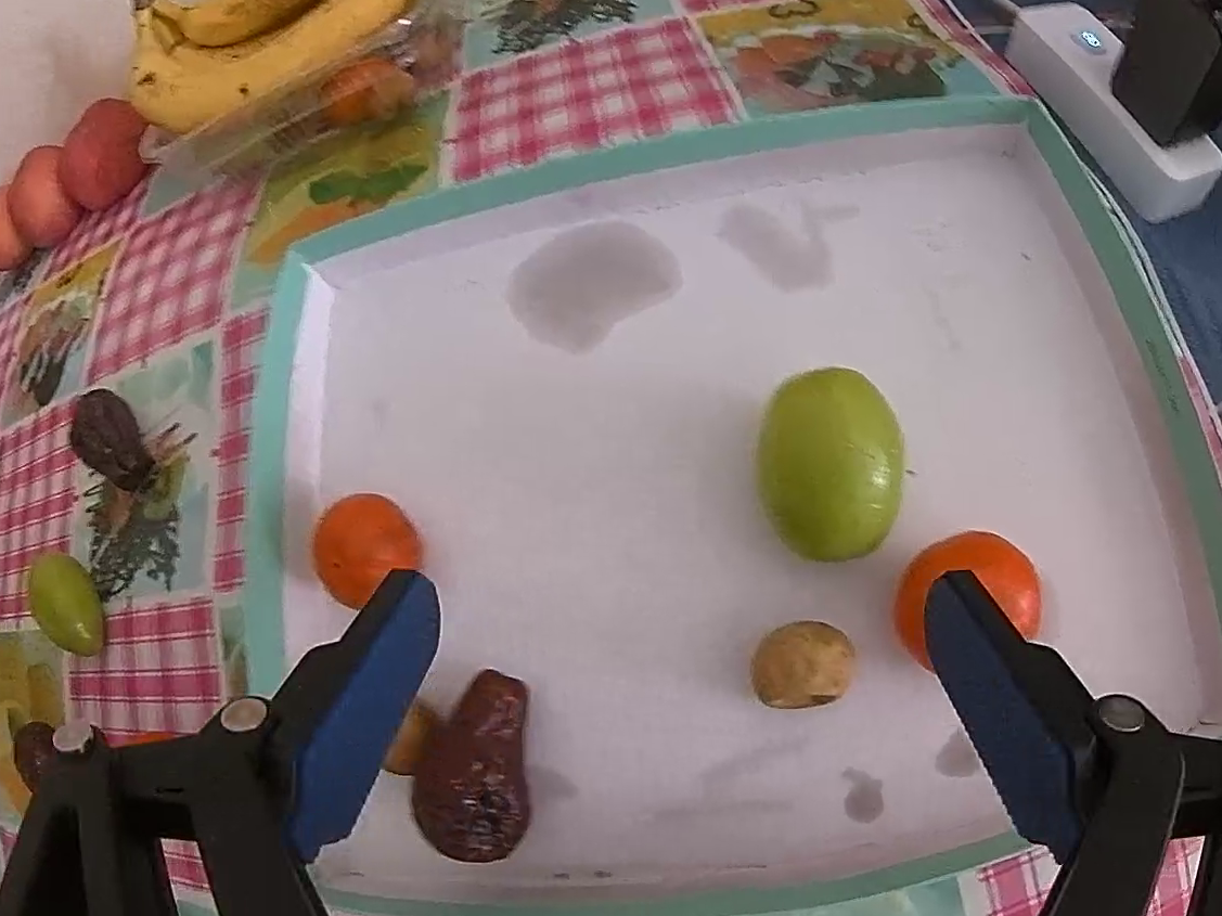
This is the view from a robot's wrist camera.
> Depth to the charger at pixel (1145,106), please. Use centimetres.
19.9 centimetres.
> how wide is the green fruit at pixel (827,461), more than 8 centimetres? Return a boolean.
False
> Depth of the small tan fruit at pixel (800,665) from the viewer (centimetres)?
15.3 centimetres.
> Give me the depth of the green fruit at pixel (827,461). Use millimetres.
157 millimetres.
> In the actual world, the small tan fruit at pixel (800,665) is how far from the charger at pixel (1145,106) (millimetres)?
244 millimetres.
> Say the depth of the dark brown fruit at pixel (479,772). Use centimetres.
14.6 centimetres.
